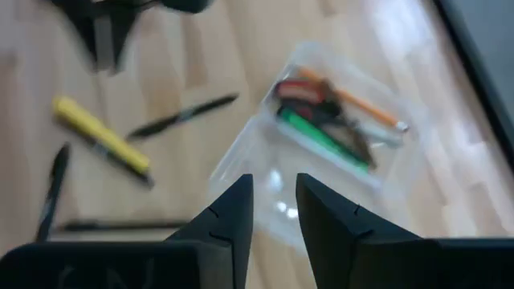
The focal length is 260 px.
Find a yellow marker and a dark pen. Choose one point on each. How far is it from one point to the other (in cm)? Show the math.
Yellow marker: at (68, 111), depth ≈ 30.5 cm
Dark pen: at (154, 128), depth ≈ 32.6 cm
Offset in the image plane ≈ 9.6 cm
Depth offset = 32.6 − 30.5 = 2.1 cm
Straight-line distance = √(offset in the image plane² + depth offset²) = √(9.6² + 2.1²) = 9.8 cm
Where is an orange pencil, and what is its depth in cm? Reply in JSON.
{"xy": [382, 116], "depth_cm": 37.7}
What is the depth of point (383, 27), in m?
0.421
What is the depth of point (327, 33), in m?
0.401
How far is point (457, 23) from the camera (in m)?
0.430
